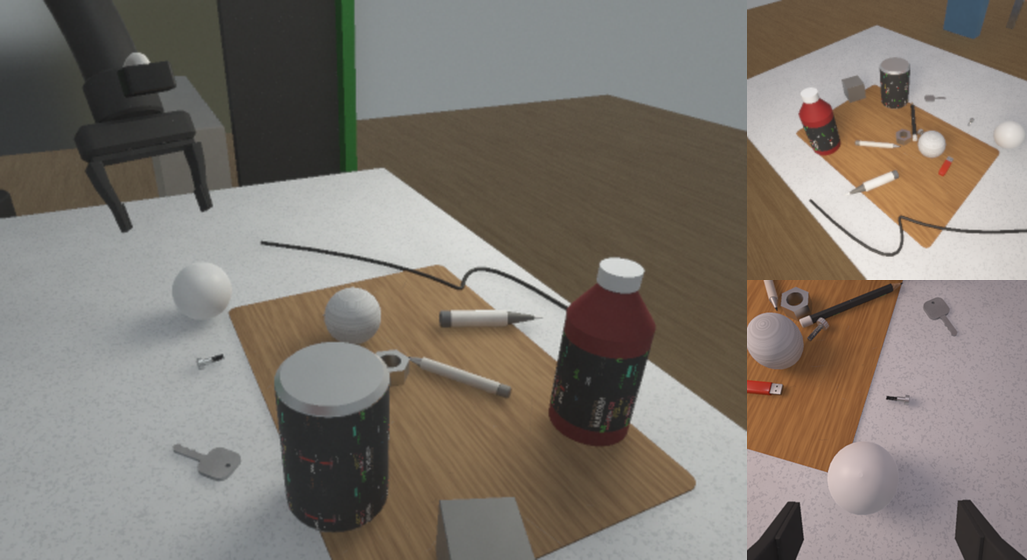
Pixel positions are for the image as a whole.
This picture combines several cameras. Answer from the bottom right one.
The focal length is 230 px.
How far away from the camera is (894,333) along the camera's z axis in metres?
0.278

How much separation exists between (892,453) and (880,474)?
0.067 metres

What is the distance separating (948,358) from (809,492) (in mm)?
213

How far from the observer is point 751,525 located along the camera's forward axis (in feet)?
0.690

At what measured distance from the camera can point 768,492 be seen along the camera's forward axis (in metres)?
0.220

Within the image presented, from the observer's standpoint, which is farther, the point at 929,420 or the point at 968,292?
the point at 968,292

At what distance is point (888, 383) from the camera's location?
0.259 meters

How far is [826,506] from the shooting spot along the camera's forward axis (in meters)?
0.218

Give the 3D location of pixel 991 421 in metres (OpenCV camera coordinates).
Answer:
(0.111, 0.002, 0.250)

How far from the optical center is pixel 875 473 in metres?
0.169

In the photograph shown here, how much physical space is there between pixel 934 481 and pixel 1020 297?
0.259 metres

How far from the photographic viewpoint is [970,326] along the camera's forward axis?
28.4cm

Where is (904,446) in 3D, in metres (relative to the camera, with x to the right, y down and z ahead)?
(0.018, 0.028, 0.238)

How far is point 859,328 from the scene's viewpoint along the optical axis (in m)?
0.276

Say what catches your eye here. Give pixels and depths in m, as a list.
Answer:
- key (938, 312): 0.284 m
- ball (863, 478): 0.166 m
- nut (795, 299): 0.277 m
- pencil (849, 304): 0.275 m
- bolt (900, 399): 0.244 m
- USB stick (760, 387): 0.240 m

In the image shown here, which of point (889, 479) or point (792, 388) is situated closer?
point (889, 479)

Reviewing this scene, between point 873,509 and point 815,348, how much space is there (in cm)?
19.5
